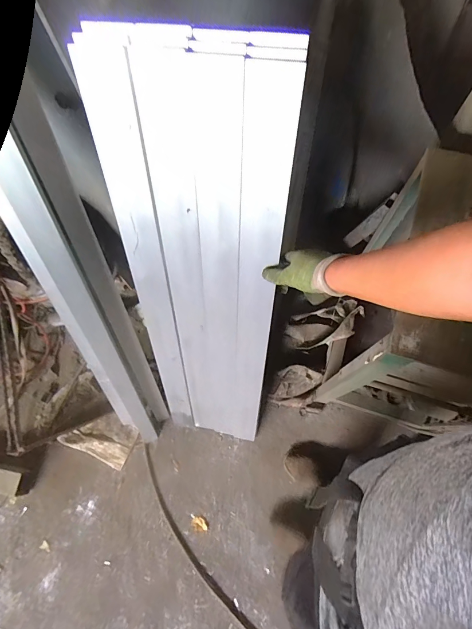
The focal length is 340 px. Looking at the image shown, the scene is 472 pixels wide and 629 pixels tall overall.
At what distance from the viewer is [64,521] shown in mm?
1183

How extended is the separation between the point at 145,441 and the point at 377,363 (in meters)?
0.916

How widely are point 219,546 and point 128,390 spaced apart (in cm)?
62.6

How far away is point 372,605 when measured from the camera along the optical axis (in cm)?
29.2

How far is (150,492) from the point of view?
121.4cm

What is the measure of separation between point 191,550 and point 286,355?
743mm

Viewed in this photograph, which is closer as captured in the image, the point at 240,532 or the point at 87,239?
the point at 87,239

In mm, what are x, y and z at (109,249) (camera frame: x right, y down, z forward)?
(-424, -218, 1143)

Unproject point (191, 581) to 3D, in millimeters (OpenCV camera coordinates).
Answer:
(-146, 876, 1117)

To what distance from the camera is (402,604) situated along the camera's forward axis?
10.34 inches

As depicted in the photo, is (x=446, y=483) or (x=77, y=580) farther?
(x=77, y=580)

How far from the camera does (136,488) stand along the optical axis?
1.221 m

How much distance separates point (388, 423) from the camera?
4.119ft

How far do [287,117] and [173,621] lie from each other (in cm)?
142.1

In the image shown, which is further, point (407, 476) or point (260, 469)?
point (260, 469)

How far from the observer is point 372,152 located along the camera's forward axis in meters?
1.264

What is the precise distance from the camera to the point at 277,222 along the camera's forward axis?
2.021ft

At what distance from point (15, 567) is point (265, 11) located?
1.984 meters

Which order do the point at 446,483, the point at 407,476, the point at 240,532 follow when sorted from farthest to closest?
1. the point at 240,532
2. the point at 407,476
3. the point at 446,483

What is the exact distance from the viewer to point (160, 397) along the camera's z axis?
1.197m

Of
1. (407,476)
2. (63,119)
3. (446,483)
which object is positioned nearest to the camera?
(446,483)

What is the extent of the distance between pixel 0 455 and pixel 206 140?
131.2cm

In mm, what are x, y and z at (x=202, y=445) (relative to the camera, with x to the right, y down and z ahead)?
(-125, 489, 1268)
